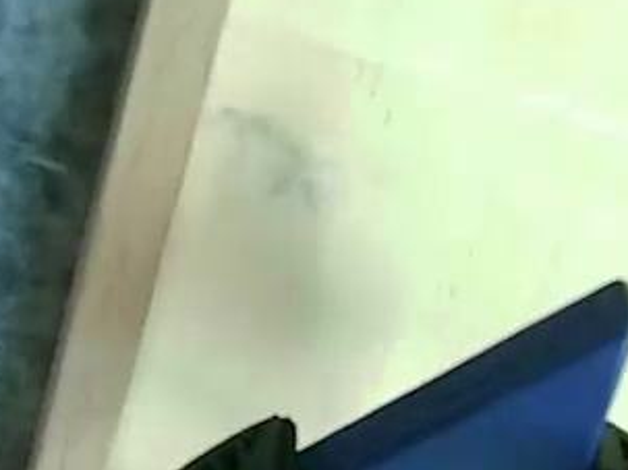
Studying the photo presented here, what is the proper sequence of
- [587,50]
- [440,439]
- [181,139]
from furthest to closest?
[587,50] → [181,139] → [440,439]

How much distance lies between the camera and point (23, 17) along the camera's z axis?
12.6 cm

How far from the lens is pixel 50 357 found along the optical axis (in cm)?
14.0

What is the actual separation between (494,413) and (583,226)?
66 millimetres

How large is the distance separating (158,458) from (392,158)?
0.196 feet

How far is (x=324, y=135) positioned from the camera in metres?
0.140

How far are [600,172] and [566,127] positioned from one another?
0.038 feet

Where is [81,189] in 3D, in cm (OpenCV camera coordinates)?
(-3.2, -0.6, 13.4)

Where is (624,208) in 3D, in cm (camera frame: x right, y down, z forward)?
(5.6, -0.5, 16.4)

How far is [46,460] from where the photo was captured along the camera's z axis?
0.137 meters

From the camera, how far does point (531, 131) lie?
153 millimetres

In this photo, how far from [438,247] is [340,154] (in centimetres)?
2.5

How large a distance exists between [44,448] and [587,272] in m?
0.096

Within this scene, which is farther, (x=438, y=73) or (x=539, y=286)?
(x=539, y=286)

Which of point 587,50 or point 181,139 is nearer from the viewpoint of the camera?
point 181,139

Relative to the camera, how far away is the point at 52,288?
137 mm

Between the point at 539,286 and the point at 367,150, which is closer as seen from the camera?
the point at 367,150

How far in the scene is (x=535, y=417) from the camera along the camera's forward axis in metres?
0.106

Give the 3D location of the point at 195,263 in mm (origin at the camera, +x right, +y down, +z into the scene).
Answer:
(-17, 4, 140)

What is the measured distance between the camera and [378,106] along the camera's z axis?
142 millimetres

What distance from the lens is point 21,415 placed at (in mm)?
142

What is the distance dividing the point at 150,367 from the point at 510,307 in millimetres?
64

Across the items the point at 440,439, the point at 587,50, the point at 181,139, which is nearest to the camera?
the point at 440,439
